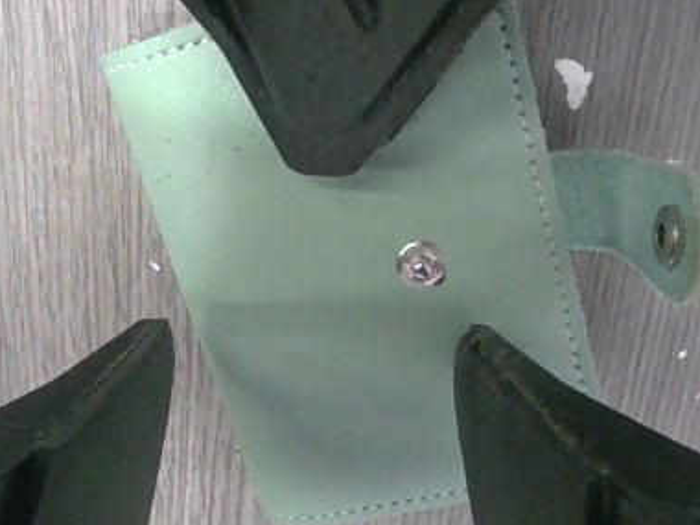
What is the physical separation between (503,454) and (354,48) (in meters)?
0.059

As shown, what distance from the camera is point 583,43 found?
0.157 meters

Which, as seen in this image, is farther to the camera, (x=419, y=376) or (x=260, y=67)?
(x=419, y=376)

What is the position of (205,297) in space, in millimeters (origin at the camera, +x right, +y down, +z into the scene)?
(-28, 7, 152)

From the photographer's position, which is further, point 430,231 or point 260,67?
point 430,231

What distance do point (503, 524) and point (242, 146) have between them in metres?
0.076

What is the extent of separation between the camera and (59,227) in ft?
0.564

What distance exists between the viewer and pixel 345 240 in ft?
0.476

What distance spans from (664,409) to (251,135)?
116 mm

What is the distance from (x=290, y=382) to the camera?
0.515ft

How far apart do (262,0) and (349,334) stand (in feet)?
0.225

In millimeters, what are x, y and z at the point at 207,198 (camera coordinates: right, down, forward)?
(-26, -12, 145)

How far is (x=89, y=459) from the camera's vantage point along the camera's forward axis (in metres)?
0.098

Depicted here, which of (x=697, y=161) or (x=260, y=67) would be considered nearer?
(x=260, y=67)

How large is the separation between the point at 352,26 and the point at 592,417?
0.057m

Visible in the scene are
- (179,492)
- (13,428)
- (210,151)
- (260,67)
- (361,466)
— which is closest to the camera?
(13,428)

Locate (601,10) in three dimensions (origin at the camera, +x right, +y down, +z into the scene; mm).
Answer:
(49, -49, 155)

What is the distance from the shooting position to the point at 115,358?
0.120m

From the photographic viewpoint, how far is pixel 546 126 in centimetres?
16.3

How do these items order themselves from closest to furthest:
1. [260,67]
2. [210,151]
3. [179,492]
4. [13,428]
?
[13,428] → [260,67] → [210,151] → [179,492]

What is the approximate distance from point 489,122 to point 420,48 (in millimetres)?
37

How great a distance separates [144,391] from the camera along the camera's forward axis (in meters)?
0.129

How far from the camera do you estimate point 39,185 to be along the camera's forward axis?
0.168m
